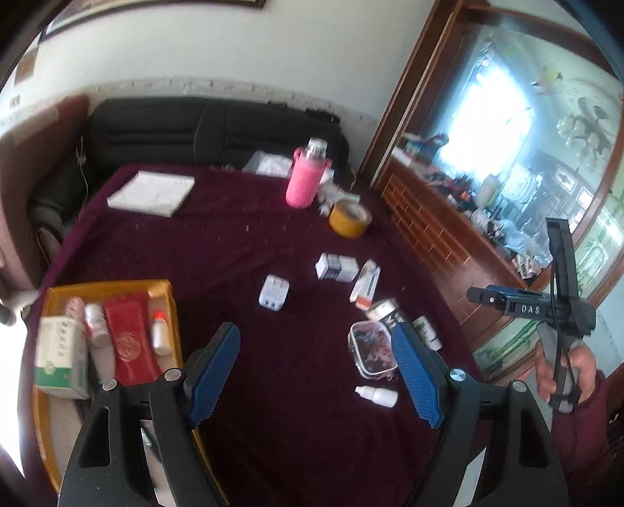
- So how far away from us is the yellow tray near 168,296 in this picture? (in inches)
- around 11.4 inches
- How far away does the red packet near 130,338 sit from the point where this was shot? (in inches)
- around 9.1 inches
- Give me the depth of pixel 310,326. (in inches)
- around 15.3 inches
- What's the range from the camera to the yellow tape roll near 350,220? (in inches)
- around 23.5 inches
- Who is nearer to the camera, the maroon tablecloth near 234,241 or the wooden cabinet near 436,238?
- the maroon tablecloth
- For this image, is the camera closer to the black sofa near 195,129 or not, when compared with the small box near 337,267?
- no
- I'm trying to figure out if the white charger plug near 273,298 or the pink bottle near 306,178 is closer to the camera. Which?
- the white charger plug
